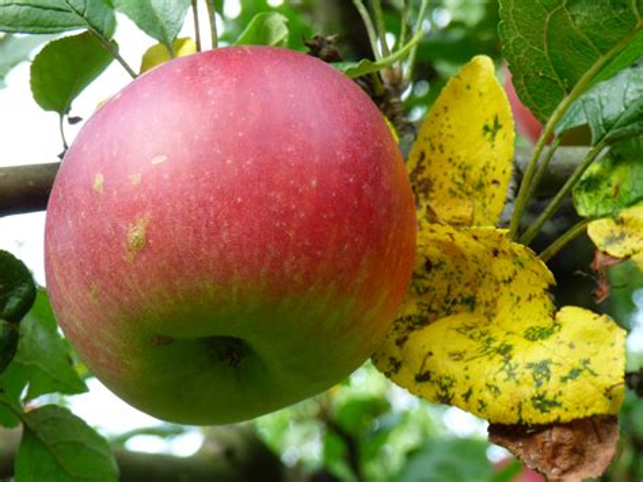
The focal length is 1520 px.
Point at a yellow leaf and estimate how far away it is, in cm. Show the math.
Pixel: (498, 336)
Endpoints: (411, 289), (620, 398)
Size in the image = √((620 − 411)² + (398 − 289)²) = 236 px
Real size ≈ 5.2 cm
Distance = focal length × real size ÷ size in the image = 1520 × 5.2 ÷ 236 = 33.5 cm
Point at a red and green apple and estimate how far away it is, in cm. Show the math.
Pixel: (229, 234)
Endpoints: (105, 383), (354, 84)
Size in the image = √((354 − 105)² + (383 − 84)²) = 389 px
Real size ≈ 7.8 cm
Distance = focal length × real size ÷ size in the image = 1520 × 7.8 ÷ 389 = 30.5 cm
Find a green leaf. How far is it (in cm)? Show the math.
Pixel: (45, 353)
Endpoints: (38, 291), (56, 391)
Size in the image = √((56 − 38)² + (391 − 291)²) = 102 px
Real size ≈ 2.7 cm
Distance = focal length × real size ÷ size in the image = 1520 × 2.7 ÷ 102 = 40.2 cm
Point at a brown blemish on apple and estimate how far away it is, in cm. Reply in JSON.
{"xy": [136, 238], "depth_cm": 29.9}
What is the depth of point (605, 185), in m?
0.35
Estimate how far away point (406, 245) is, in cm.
32.2
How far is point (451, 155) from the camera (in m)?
0.37
